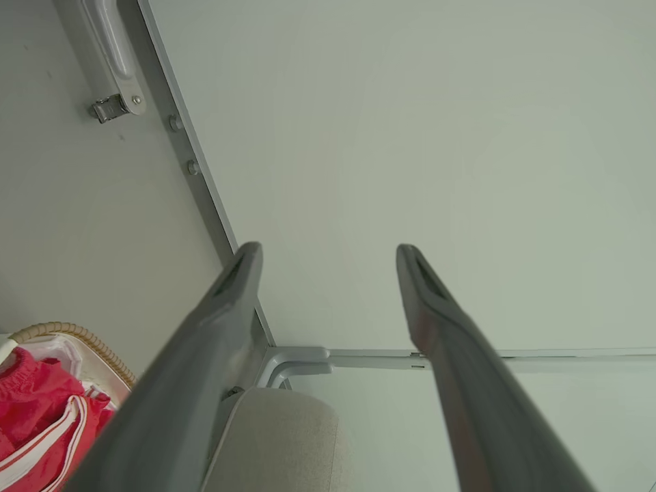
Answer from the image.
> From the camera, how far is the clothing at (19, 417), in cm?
28.2cm
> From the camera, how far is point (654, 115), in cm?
47.5cm
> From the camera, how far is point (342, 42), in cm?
50.0cm
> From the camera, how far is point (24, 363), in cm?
26.6cm
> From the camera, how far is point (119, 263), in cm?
53.1cm
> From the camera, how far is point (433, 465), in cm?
111.7cm
